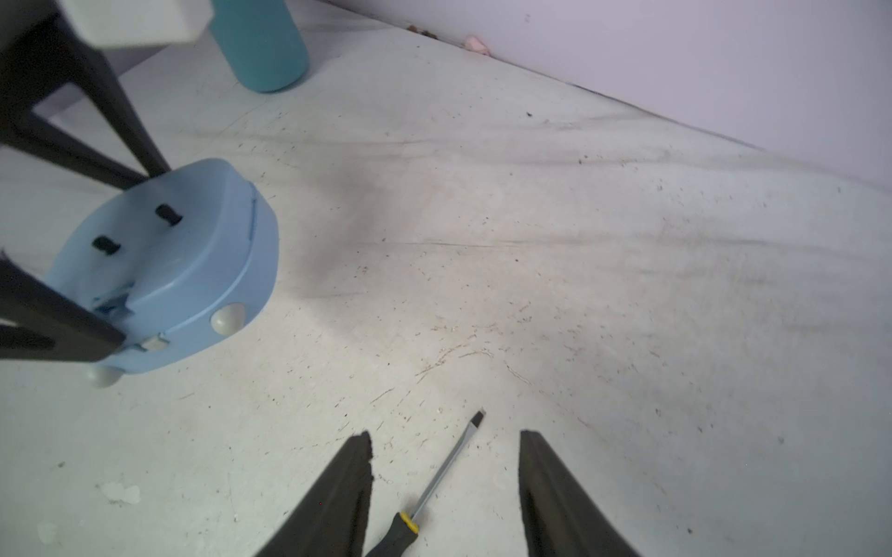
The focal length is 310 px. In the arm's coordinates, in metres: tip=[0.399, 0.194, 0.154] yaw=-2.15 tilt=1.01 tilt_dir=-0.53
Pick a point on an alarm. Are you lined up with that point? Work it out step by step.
Alarm: pixel (184, 269)
Where the gripper would land if lowered straight down: (456, 463)
Gap right in the image ≈ -0.100 m
Gap up in the image ≈ 0.056 m
Image right, in the arm's axes = (cos(yaw), sin(yaw)) = (cos(-2.15), sin(-2.15)) = (-0.547, -0.837)
Image up, in the arm's axes = (-sin(yaw), cos(yaw)) = (0.837, -0.547)
Move = gap right * image right + gap up * image up = -0.100 * (-0.547, -0.837) + 0.056 * (0.837, -0.547) = (0.102, 0.053) m
Target = tip + move = (0.399, 0.194) + (0.102, 0.053) = (0.501, 0.247) m
Distance to move = sqrt(0.102^2 + 0.053^2) = 0.115 m
Lined up (within 0.02 m)? 0.115 >= 0.02, so no
